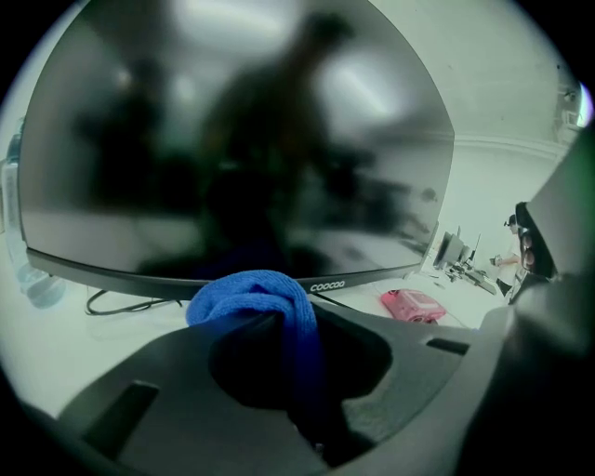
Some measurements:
d_depth(the spot at (386, 284), the spot at (413, 315)) = 17.6 centimeters
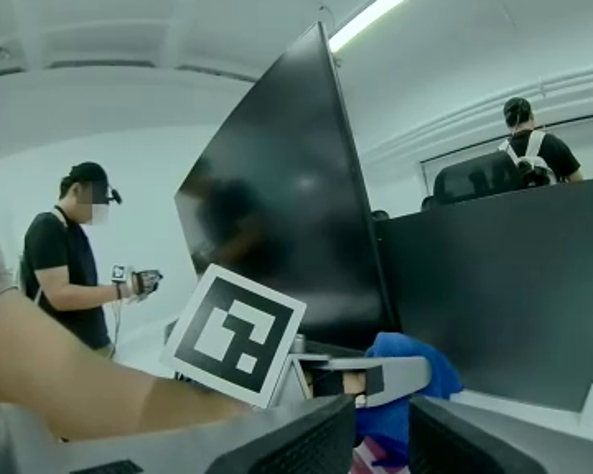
d_depth(the spot at (392, 244), the cloth at pixel (387, 425)) = 14.9 centimeters
